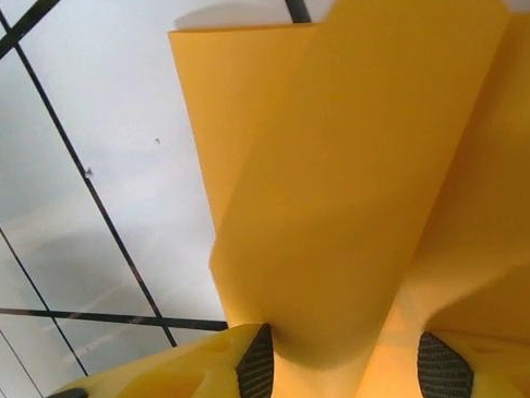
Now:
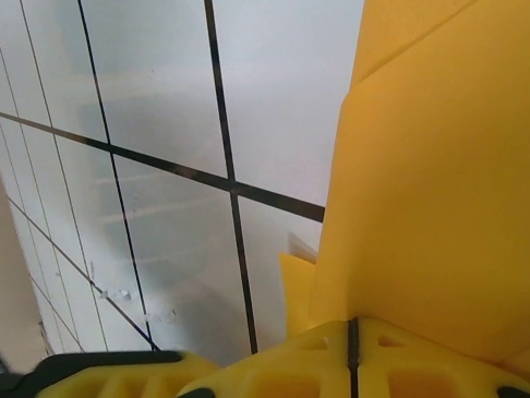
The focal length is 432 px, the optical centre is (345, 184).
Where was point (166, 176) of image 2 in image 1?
[108, 325]
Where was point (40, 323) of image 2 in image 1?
out of view
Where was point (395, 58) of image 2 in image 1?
[227, 222]
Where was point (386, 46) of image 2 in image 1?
[219, 216]
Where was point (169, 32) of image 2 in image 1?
[73, 219]
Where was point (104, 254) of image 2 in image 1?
out of view
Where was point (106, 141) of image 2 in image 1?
[43, 305]
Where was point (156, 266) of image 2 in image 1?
hidden
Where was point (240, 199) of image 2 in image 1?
[171, 328]
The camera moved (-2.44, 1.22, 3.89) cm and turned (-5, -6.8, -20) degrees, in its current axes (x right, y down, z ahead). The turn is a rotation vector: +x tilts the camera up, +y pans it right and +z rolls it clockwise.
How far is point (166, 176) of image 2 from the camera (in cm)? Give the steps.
Match in image 1: (108, 325)
Lens distortion: small
Without the rotation = (108, 325) rotated by (5, 6.8, 20) degrees = (149, 204)
Parallax in y = 204 - 176 = 28 px
Pixels from centre = 204 - 184 = 20 px
Depth = (focal length * move down - pixels from centre * move ahead) / parallax = (432 * 1.22 - 20 * 3.89) / 28 = (527.04 - 77.8) / 28 = 449.24 / 28 = 16.0 cm
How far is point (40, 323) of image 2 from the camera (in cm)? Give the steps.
Match in image 1: out of view, so can't triangulate
Estimated depth ~ 56.1 cm
